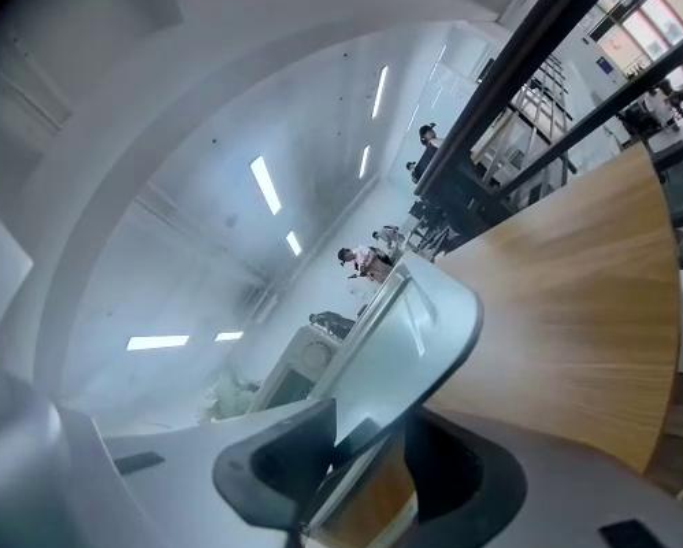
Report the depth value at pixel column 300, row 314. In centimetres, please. 530.0
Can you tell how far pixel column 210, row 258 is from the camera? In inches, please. 133.4
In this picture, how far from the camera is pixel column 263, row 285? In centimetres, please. 543.3
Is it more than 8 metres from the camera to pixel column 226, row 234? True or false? False.
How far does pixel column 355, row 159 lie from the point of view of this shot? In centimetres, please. 542.9
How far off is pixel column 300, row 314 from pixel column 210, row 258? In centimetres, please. 262.3
